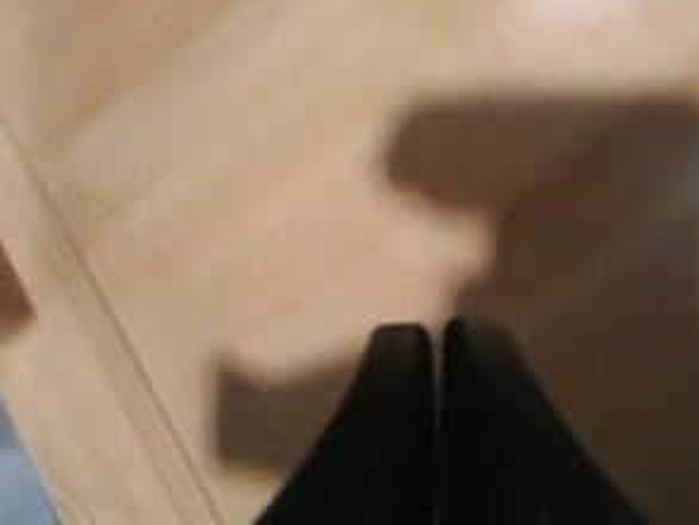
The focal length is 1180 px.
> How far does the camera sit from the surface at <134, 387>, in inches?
Around 12.9 inches.
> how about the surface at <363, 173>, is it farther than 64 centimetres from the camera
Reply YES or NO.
NO
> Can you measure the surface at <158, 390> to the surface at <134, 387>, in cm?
Looks like 0.7 centimetres.
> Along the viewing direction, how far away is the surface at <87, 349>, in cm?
About 33.1 centimetres.
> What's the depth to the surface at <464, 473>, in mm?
Roughly 96 millimetres from the viewpoint.
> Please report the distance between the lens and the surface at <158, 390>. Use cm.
The depth is 32.4 centimetres.
